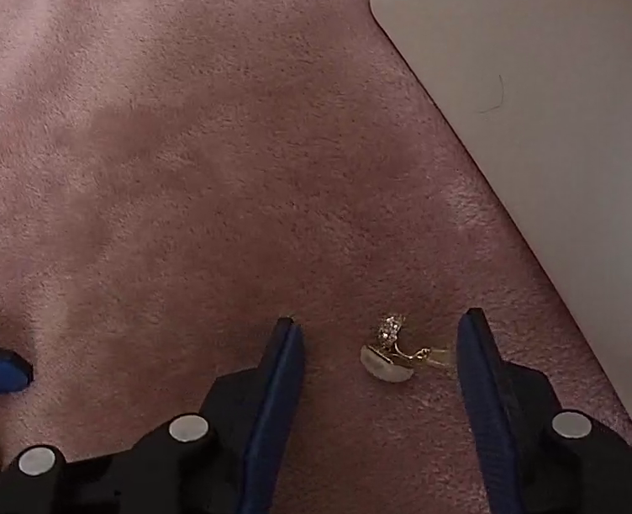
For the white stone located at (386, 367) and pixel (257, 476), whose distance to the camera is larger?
It's the white stone located at (386, 367).
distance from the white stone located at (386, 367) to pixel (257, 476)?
Estimated: 48 mm.
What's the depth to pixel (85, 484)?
It's 74 mm away.
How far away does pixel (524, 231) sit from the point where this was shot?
Looks like 128 mm.
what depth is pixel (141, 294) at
Roughly 131 mm.
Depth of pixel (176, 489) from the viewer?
It's 70 mm away.
